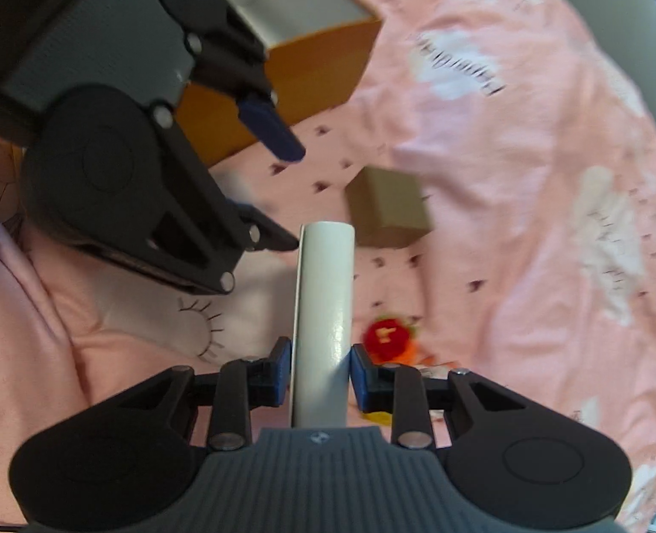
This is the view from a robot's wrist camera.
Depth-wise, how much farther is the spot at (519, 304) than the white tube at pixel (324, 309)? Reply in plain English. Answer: In this image, the spot at (519, 304) is behind the white tube at pixel (324, 309) by roughly 13.4 centimeters.
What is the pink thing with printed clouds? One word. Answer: Fabric
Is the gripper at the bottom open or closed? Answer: It is closed around a white object.
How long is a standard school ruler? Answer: About 30 centimetres
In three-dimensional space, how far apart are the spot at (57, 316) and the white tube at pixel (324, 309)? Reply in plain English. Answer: The 3D distance between the spot at (57, 316) and the white tube at pixel (324, 309) comes to 23.8 centimeters.
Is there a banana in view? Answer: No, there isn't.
